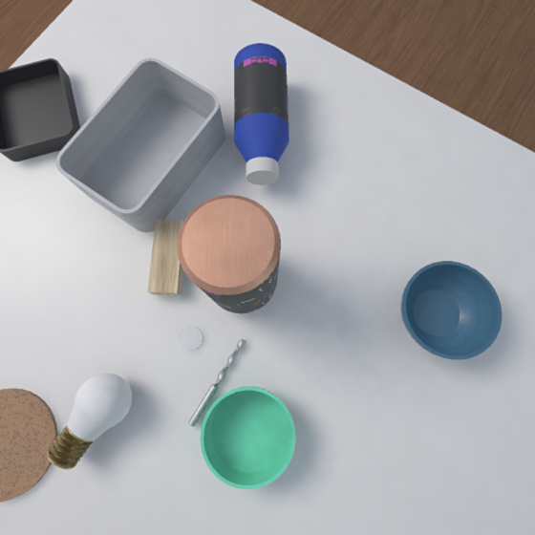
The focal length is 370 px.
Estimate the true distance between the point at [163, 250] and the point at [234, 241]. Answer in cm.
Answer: 13.2
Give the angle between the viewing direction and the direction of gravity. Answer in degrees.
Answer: 13
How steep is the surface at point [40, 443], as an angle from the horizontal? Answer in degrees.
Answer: 0
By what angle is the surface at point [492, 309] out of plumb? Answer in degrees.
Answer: 14
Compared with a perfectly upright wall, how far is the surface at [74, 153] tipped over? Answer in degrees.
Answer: 0
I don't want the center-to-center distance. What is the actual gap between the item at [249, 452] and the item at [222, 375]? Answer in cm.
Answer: 0.6
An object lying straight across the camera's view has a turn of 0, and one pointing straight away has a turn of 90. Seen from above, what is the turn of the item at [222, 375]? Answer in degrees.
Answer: 58
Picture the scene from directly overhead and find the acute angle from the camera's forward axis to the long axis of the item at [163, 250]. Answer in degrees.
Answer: 3
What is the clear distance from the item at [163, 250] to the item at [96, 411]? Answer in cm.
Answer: 7.4
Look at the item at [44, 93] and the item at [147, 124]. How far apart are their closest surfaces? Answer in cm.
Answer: 3.3
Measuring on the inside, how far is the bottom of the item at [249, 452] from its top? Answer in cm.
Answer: 2.5
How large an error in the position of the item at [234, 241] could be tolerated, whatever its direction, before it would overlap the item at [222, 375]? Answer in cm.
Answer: 2.1
